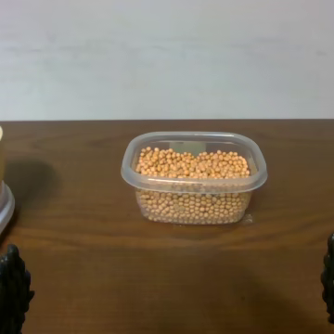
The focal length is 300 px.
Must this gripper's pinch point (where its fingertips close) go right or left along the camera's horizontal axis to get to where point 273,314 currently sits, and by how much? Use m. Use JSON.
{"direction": "right", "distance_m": 0.091}

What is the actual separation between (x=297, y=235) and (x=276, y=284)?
0.252ft

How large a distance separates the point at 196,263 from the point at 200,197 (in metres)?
0.067

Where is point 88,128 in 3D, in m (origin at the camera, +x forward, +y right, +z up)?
(0.592, -0.154, 0.076)

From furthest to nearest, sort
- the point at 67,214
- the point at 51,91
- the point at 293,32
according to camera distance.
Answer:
1. the point at 51,91
2. the point at 293,32
3. the point at 67,214

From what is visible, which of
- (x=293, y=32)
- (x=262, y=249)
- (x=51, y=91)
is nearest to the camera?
(x=262, y=249)

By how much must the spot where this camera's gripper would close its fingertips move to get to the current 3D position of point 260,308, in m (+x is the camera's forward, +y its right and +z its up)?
(0.169, 0.082, -0.090)

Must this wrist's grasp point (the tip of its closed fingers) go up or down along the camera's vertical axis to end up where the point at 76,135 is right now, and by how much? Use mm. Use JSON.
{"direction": "up", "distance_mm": 95}

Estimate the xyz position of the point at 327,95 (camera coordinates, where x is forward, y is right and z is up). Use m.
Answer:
(0.597, 0.320, 0.144)

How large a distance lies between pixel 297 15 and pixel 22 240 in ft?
1.821

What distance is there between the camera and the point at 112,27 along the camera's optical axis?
530 millimetres

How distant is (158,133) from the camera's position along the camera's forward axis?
0.395 m

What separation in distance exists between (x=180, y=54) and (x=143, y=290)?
0.426 meters

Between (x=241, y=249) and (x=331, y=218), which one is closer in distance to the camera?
(x=241, y=249)

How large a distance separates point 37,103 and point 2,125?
85 millimetres

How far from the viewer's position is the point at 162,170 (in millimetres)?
353

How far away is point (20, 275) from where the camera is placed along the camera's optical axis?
0.093 m

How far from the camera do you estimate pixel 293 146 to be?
1.692ft

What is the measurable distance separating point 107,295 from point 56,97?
17.38 inches

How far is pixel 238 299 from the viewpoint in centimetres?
27.2

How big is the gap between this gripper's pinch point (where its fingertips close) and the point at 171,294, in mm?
200

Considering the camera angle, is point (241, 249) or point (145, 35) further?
point (145, 35)

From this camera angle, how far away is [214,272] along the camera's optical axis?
0.297 metres

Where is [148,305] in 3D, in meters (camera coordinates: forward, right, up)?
(0.268, -0.017, -0.124)

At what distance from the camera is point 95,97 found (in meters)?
0.597

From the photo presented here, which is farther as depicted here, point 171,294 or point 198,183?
point 198,183

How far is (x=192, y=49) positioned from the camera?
55.1 centimetres
